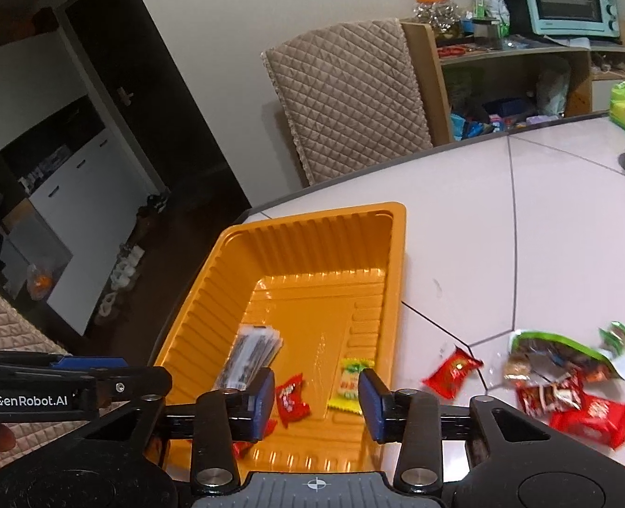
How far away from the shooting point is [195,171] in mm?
2920

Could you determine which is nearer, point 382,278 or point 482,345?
point 482,345

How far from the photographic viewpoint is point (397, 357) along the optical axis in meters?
0.289

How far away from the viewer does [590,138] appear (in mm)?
430

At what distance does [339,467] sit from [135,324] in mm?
1839

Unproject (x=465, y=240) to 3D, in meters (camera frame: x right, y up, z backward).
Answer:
(0.171, 0.018, -0.365)

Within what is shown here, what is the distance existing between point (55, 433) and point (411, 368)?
0.793 m

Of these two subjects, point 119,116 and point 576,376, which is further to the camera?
point 119,116

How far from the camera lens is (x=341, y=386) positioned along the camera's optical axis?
0.280 metres

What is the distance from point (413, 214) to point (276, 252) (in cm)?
17.8

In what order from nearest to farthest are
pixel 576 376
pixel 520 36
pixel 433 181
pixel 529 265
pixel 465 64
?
pixel 576 376
pixel 529 265
pixel 433 181
pixel 520 36
pixel 465 64

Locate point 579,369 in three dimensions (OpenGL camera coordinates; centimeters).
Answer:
(20.2, -8.0, -19.4)

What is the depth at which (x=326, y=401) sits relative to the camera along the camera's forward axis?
0.910 feet

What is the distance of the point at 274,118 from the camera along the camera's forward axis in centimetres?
127.2

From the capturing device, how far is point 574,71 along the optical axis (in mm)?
825

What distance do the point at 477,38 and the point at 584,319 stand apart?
965mm

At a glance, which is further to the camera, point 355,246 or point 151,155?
point 151,155

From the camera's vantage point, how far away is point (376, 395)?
102 mm

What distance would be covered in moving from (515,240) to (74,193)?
8.138 ft

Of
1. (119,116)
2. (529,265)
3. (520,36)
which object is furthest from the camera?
(119,116)

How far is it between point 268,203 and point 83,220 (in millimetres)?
2047

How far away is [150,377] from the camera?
7.13 inches

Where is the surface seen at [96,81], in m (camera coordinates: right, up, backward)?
(-1.791, 1.501, -2.261)
